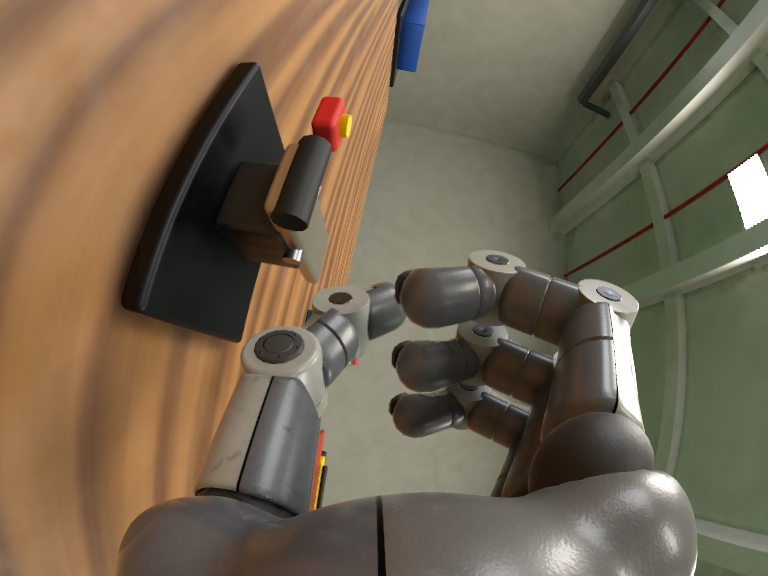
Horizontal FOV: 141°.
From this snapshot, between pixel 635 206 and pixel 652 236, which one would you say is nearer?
pixel 652 236

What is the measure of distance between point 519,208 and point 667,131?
3.474m

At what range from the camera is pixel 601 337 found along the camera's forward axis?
0.204ft

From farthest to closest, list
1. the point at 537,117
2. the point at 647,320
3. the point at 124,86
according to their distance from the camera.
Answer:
the point at 537,117 > the point at 647,320 > the point at 124,86

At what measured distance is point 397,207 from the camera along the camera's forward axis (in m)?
5.605

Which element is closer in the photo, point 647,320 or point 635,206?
point 647,320

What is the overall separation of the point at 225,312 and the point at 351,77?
0.417 m

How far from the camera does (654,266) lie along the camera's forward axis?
122.73 inches

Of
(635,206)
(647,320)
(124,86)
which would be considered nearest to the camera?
(124,86)

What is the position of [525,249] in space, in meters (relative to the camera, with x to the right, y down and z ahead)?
(2.726, -0.742, 5.565)

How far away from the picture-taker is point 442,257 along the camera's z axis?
17.707ft

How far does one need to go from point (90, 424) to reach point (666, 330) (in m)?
4.303

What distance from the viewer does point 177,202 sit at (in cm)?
10.3

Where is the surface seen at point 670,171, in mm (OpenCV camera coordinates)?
(3916, -1593, 2769)

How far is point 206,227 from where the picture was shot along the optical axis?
128 millimetres

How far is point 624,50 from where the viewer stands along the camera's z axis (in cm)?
296.4

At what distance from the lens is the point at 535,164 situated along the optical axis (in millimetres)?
6185

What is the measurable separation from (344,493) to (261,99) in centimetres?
535.4

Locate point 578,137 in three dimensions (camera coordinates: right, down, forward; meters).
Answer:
(4.167, -3.224, 5.242)

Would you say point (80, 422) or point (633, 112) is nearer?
point (80, 422)

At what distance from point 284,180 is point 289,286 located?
23.7 centimetres

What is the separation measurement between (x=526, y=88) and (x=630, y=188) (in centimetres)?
262.0

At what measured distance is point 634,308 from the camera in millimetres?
75
